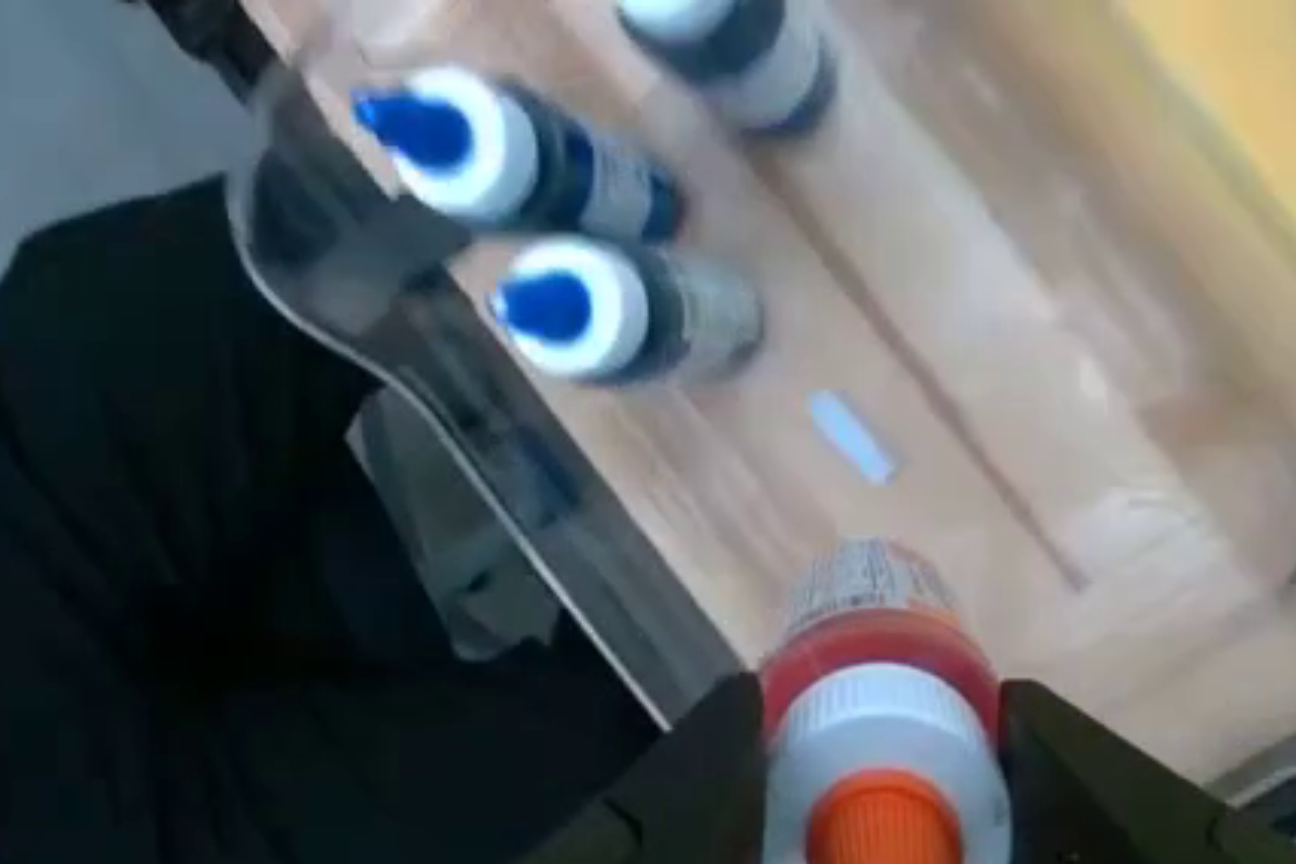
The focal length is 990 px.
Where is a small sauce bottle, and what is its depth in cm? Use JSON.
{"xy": [506, 165], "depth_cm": 20.4}
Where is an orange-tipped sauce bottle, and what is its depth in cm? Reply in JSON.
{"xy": [886, 850], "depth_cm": 8.2}
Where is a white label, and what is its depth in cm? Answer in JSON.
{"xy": [616, 214], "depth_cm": 25.1}
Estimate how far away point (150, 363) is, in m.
0.593
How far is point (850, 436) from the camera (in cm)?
29.5
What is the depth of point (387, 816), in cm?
57.8
